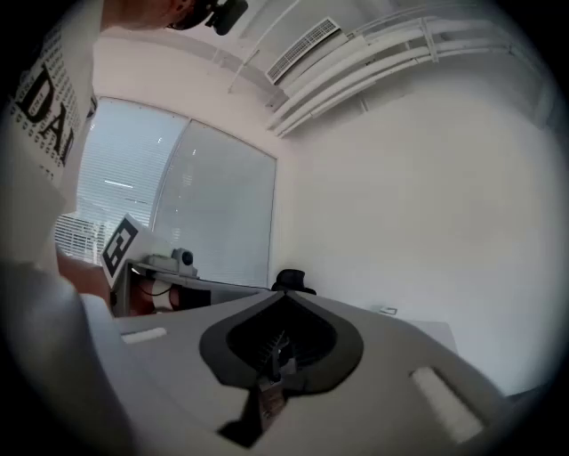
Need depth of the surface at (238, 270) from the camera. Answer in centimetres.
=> Somewhere near 123.0 centimetres.
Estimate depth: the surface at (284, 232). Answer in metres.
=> About 1.592 metres from the camera.
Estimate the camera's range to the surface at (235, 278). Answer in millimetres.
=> It's roughly 1201 millimetres from the lens.
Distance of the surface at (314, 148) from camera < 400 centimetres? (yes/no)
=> Yes.
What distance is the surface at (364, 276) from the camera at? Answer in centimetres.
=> About 95.1 centimetres from the camera.
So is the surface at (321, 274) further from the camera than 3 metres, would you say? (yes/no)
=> No.
